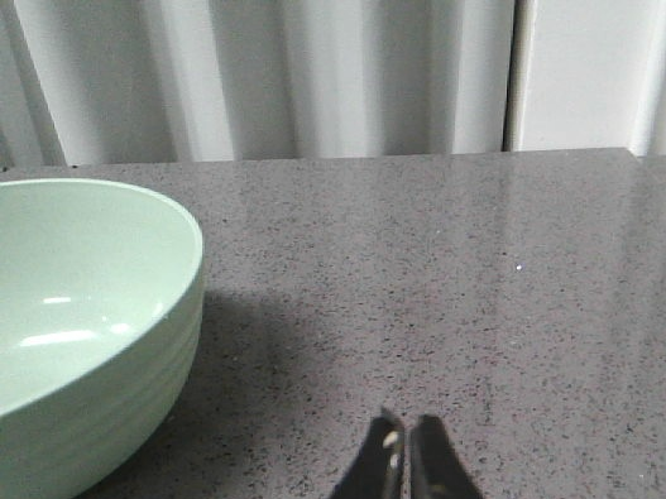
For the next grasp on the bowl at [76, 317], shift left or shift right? left
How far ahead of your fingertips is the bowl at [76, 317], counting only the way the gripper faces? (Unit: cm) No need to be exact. 23 centimeters
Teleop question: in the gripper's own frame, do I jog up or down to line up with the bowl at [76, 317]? down
